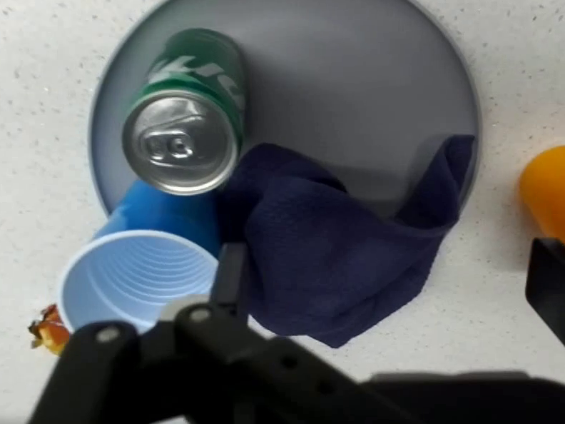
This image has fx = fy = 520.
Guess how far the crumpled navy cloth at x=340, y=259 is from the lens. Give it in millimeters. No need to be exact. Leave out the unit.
335
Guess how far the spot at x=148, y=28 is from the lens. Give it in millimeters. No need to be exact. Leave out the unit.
320
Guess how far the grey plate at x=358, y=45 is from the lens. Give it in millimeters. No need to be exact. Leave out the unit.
329
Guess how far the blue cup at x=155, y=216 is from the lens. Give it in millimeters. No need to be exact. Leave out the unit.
276
